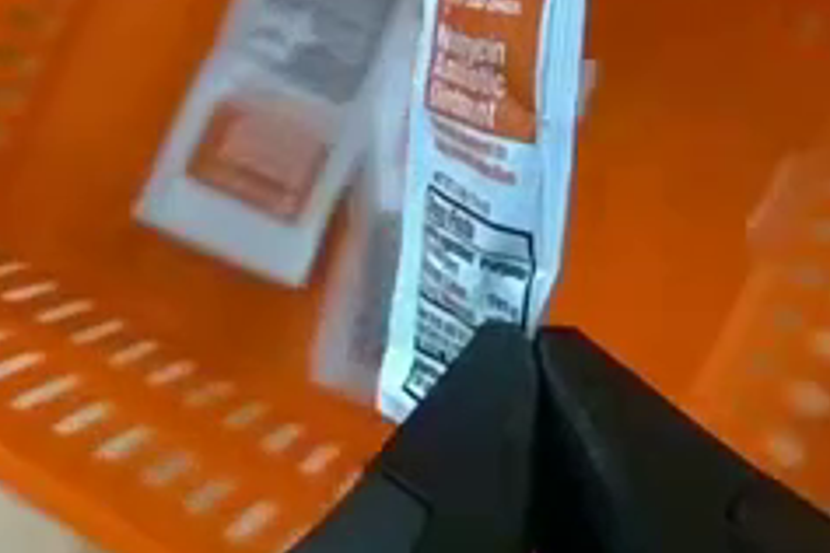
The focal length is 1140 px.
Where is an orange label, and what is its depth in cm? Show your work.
Location: (264, 152)
Edges: (203, 127), (315, 177)
Size in pixels = sqrt((315 - 203)^2 + (177 - 127)^2) = 123 px
True size ≈ 2.1 cm
Distance from the camera = focal length * true size / size in pixels = 1140 * 2.1 / 123 = 19.5 cm
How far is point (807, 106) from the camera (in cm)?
17.6
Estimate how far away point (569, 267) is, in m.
0.183
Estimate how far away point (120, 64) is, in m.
0.195
